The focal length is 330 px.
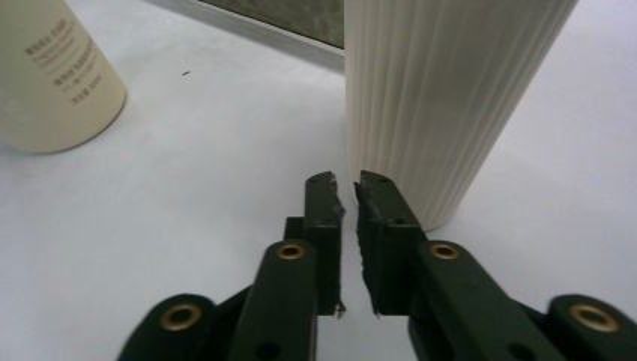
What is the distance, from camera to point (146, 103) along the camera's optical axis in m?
0.223

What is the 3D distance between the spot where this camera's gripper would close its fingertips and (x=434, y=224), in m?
0.059

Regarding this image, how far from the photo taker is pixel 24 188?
19.0 cm

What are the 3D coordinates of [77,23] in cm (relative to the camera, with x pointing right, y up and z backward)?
(-13.8, 9.0, -18.6)

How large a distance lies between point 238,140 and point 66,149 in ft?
0.363

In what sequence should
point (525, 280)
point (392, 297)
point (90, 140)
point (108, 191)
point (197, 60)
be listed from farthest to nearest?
1. point (197, 60)
2. point (90, 140)
3. point (108, 191)
4. point (525, 280)
5. point (392, 297)

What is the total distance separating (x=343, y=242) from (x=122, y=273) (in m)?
0.107

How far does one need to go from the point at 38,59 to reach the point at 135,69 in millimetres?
83

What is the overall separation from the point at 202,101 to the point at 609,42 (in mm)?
277

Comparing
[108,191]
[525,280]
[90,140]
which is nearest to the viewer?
[525,280]

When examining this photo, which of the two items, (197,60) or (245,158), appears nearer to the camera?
(245,158)

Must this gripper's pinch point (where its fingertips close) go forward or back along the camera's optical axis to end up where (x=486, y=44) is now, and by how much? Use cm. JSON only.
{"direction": "back", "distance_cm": 3.8}

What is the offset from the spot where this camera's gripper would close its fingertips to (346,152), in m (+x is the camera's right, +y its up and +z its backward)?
(0.007, 0.022, -0.073)

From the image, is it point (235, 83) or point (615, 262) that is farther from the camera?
point (235, 83)

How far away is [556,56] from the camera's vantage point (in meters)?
0.216

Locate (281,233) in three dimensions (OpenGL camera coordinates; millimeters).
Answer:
(-18, -27, -161)

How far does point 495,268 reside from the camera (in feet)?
0.474

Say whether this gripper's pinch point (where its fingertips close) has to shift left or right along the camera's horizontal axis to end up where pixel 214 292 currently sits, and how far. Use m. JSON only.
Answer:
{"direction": "left", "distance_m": 0.056}

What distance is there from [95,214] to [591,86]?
29.9 cm

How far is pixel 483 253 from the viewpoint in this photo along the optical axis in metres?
0.148

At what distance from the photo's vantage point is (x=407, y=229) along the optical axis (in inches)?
2.88

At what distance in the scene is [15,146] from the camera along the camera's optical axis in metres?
0.198

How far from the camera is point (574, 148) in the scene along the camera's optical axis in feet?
0.576

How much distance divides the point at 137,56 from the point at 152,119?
0.077 metres

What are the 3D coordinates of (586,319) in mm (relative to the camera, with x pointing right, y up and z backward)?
(46, -24, -56)

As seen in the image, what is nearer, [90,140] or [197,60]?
[90,140]

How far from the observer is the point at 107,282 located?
155mm
